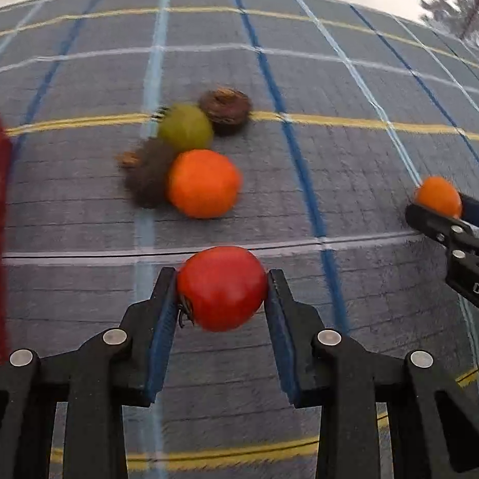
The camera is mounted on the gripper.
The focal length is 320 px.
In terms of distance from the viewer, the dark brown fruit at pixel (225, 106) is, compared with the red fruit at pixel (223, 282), farther.
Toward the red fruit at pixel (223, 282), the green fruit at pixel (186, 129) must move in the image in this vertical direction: down.
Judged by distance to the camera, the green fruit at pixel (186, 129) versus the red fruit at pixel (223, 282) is farther.
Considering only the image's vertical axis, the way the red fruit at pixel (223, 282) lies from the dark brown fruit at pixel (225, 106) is down.
